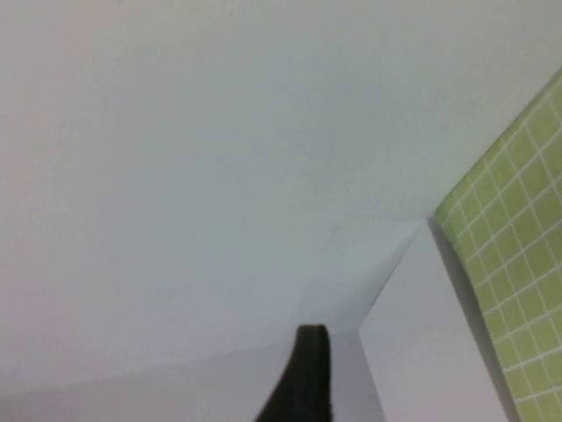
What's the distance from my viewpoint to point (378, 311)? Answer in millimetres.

About 1187 mm from the camera.

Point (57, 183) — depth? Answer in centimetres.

53.7 cm.

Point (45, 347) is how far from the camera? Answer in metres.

It's 0.950 m away.

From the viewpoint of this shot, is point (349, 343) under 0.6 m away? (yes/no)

No.

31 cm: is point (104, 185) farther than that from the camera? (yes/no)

Yes.

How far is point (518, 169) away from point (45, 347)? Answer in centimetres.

Close to 81.8 cm.

